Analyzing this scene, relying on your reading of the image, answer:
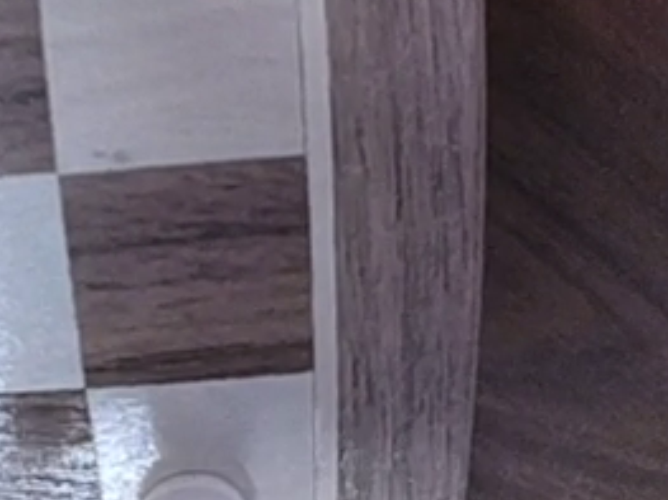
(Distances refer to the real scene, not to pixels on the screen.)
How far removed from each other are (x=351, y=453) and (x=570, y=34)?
0.242 ft

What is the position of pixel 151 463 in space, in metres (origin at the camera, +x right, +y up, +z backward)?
(-0.025, -0.030, -0.116)

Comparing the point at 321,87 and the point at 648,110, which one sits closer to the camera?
the point at 321,87

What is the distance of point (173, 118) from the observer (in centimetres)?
10.1

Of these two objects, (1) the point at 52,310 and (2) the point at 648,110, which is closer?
(1) the point at 52,310

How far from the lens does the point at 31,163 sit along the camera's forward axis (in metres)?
0.100

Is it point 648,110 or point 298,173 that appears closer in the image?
point 298,173

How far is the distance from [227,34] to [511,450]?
0.097 metres

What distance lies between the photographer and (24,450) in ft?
0.369

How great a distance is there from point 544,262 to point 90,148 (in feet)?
0.266

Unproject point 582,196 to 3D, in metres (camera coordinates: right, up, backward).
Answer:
(0.043, 0.008, -0.144)

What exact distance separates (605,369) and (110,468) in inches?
3.60

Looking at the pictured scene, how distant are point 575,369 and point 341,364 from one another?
58 millimetres

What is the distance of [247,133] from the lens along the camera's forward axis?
0.340 feet

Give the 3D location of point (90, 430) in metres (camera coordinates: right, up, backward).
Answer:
(-0.033, -0.025, -0.113)

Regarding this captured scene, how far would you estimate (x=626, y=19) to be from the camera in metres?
0.135

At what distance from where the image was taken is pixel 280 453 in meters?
0.119

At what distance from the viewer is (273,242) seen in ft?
0.357

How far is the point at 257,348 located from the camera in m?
0.113

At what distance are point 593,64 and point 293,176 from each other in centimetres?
6.1

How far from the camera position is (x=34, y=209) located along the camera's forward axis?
10.2 cm
